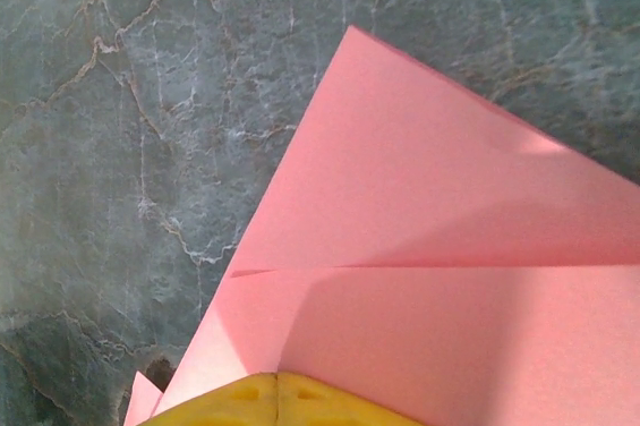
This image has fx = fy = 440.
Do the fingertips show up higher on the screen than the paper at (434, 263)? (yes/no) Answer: no
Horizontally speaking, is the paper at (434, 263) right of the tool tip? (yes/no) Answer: yes
